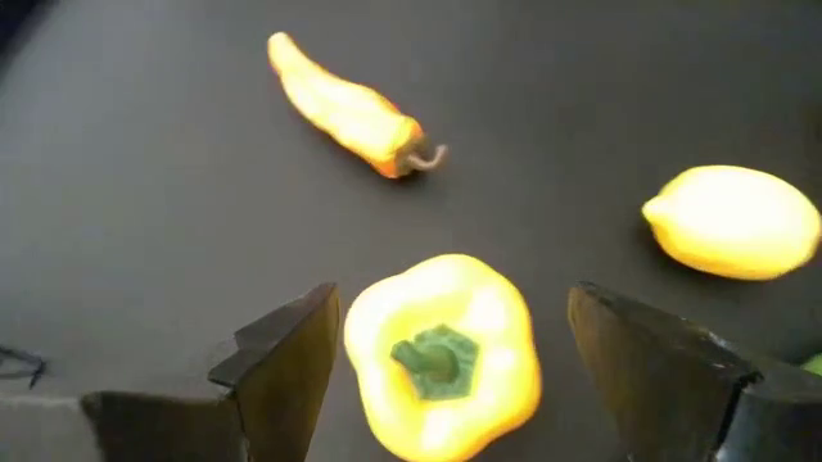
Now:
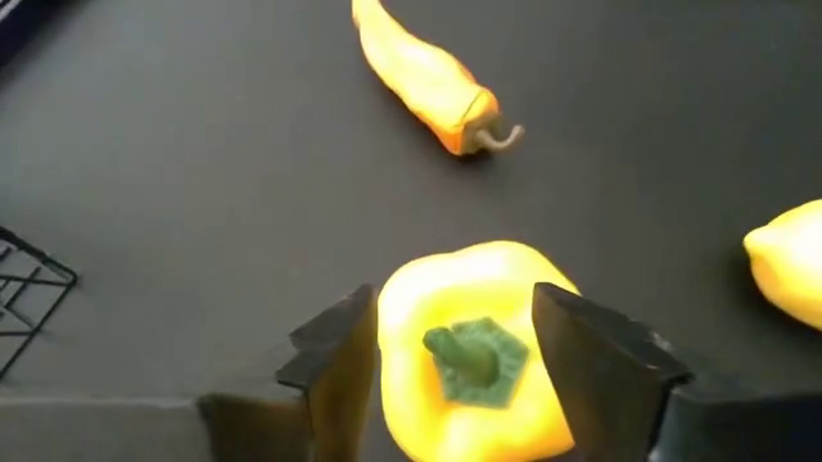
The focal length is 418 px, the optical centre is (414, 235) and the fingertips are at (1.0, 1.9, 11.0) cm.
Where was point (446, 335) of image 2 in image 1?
[408, 346]
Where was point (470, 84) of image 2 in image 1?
[394, 114]
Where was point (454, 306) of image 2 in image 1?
[411, 320]
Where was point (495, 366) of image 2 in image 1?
[454, 363]
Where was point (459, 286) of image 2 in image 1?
[413, 302]
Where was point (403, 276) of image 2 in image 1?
[363, 302]
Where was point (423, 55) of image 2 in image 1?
[347, 94]
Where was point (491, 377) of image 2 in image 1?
[453, 374]
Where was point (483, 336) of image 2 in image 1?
[440, 340]
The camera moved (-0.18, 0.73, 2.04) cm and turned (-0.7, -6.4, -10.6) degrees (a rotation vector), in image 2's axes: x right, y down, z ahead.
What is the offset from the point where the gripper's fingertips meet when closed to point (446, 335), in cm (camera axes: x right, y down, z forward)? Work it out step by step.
Same point in image 1: (408, 346)
Lens distortion: small
Without the rotation = (408, 346) rotated by (0.7, 6.4, 10.6) degrees = (435, 342)
Disparity in x = 435 − 446 = -11 px
Pixels from centre = 435 − 414 = 21 px
Depth = (focal length × move right − pixels from centre × move ahead) ÷ disparity = (418 × (-0.18) − 21 × 2.04) ÷ (-11) = (-75.24 − 42.84) ÷ (-11) = -118.08 ÷ (-11) = 10.7 cm
Right of the camera = (x − centre x) × depth ÷ focal length = (446 − 414) × 10.7 ÷ 418 = 0.8 cm
Down from the camera = (y − centre y) × depth ÷ focal length = (335 − 235) × 10.7 ÷ 418 = 2.6 cm
Offset = (right, down, depth) − fingertips = (0.8, 2.6, 10.7) − (1.0, 1.9, 11.0) = (-0.2, 0.7, -0.3) cm
Between the fingers? yes
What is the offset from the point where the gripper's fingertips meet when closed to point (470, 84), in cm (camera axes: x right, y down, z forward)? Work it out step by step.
Same point in image 1: (394, 114)
Lens distortion: small
Without the rotation = (394, 114) rotated by (0.7, 6.4, 10.6) degrees = (464, 111)
Disparity in y = 111 − 84 = 27 px
Pixels from centre = 111 − 235 = -124 px
Depth = (focal length × move down − pixels from centre × move ahead) ÷ disparity = (418 × 0.73 − (-124) × 2.04) ÷ 27 = (305.14 − (-252.96)) ÷ 27 = 558.1 ÷ 27 = 20.7 cm
Right of the camera = (x − centre x) × depth ÷ focal length = (470 − 414) × 20.7 ÷ 418 = 2.8 cm
Down from the camera = (y − centre y) × depth ÷ focal length = (84 − 235) × 20.7 ÷ 418 = -7.5 cm
Offset = (right, down, depth) − fingertips = (2.8, -7.5, 20.7) − (1.0, 1.9, 11.0) = (1.8, -9.4, 9.7) cm
Between the fingers? no
